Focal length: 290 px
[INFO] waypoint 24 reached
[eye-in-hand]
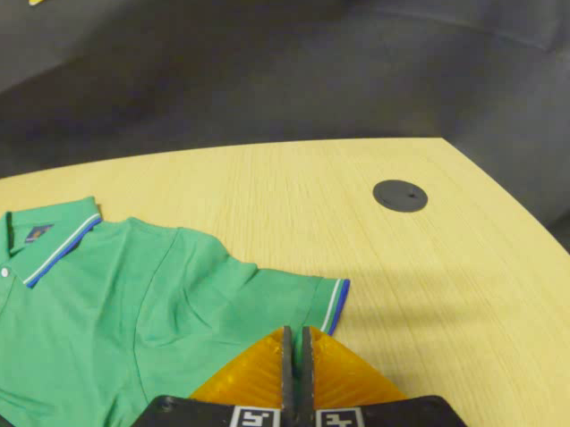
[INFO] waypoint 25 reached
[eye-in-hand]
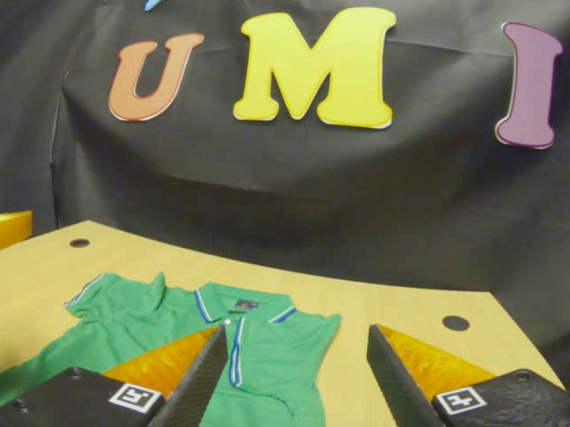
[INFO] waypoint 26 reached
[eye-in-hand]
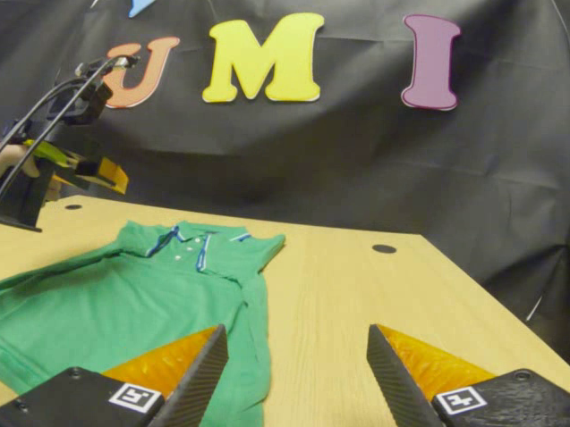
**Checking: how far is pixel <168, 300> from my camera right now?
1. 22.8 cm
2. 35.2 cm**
2

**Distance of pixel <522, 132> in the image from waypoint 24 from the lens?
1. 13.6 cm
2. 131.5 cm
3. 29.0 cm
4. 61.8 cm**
3

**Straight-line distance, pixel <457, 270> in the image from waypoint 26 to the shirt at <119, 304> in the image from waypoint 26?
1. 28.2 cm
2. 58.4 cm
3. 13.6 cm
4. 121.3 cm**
2

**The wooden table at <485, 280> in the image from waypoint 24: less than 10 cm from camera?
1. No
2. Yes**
1

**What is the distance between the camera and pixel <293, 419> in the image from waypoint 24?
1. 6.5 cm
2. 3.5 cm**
1

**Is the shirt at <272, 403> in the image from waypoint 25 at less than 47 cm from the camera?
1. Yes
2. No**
1

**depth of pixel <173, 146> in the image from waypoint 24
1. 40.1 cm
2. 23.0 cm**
1

